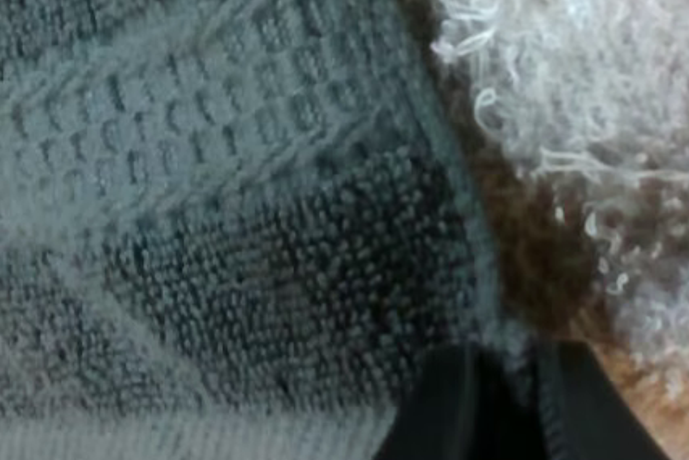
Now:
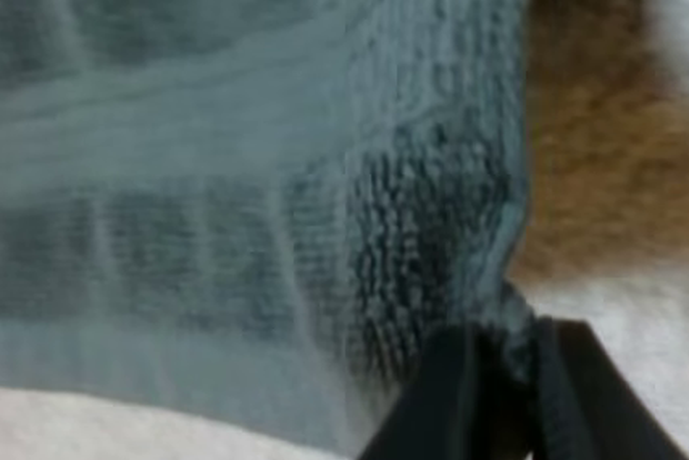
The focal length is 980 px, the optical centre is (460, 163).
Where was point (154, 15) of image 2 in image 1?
out of view
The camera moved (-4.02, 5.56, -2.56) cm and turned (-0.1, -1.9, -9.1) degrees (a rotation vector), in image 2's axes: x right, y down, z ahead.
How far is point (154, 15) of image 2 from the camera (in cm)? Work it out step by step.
In image 1: out of view, so can't triangulate
Depth ≈ 17.5 cm
